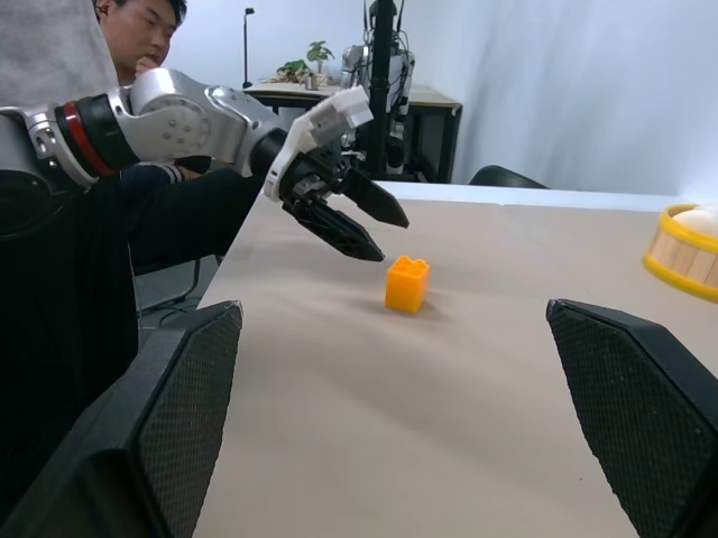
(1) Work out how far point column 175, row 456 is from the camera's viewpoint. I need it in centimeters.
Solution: Approx. 6.6 centimeters.
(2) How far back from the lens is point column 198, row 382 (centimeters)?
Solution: Approx. 7.5 centimeters.
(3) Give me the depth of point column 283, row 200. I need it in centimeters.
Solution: Approx. 35.3 centimeters.
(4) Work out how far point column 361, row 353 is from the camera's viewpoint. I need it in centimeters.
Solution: Approx. 33.4 centimeters.
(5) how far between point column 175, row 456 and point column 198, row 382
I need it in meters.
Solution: Approx. 0.013 meters.
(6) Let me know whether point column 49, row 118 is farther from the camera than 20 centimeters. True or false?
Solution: True.
